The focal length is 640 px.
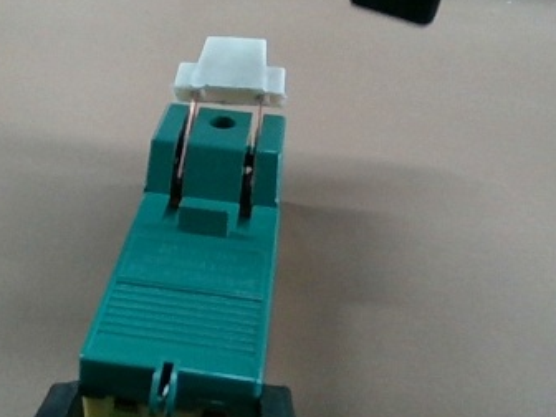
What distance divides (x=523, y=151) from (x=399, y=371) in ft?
0.56

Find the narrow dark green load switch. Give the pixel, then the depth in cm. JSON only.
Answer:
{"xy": [187, 285], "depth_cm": 16.6}

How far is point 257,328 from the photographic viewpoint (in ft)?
0.52

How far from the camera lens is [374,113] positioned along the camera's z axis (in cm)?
33.7

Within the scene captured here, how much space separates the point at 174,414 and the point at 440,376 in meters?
0.08

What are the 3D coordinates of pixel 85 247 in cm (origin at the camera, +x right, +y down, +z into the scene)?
(-6.8, 1.4, 22.2)

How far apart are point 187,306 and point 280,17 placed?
0.33 meters

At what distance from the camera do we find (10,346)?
180 mm

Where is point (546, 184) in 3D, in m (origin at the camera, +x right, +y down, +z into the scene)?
(0.117, -0.011, 0.293)

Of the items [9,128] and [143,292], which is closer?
[143,292]

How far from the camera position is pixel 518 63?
0.42 metres

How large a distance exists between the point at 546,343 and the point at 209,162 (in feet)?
0.39

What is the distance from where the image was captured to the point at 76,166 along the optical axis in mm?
265

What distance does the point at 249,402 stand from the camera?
147 millimetres

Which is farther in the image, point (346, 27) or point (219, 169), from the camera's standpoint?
point (346, 27)

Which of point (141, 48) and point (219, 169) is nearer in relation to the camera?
point (219, 169)

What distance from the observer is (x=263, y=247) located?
0.18 metres

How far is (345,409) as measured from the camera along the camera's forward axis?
0.18 m
